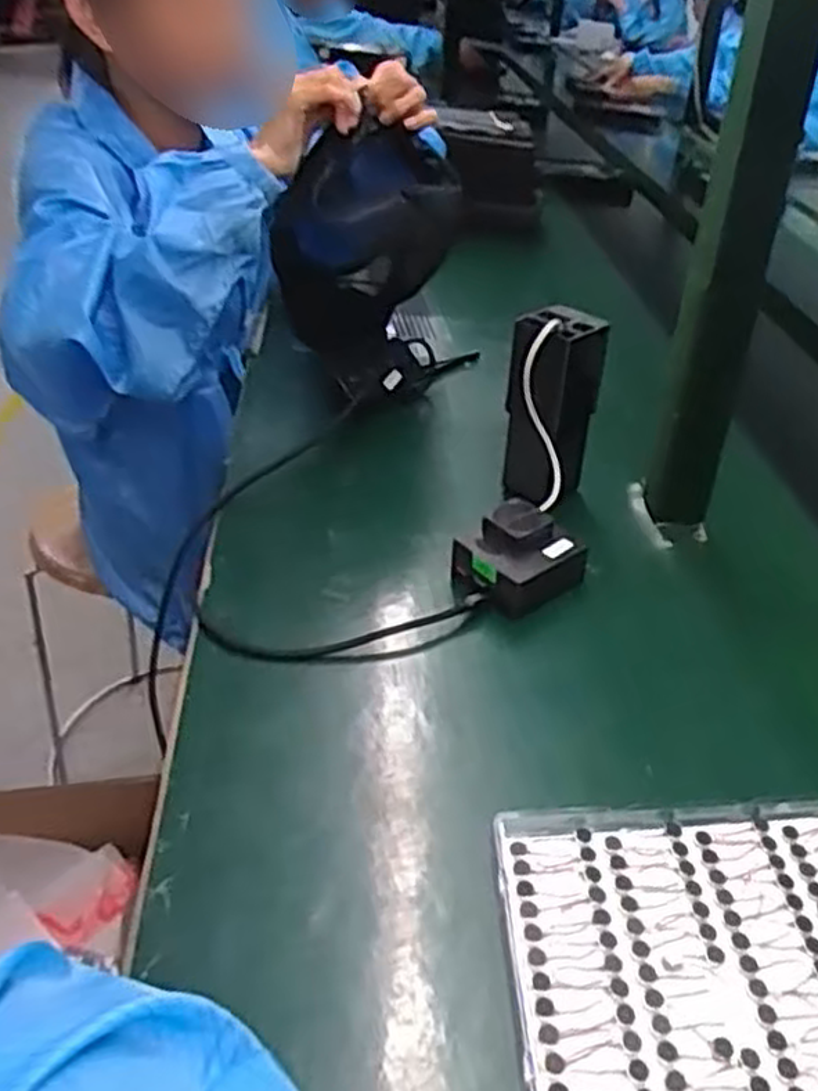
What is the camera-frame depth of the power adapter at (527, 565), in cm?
67.5
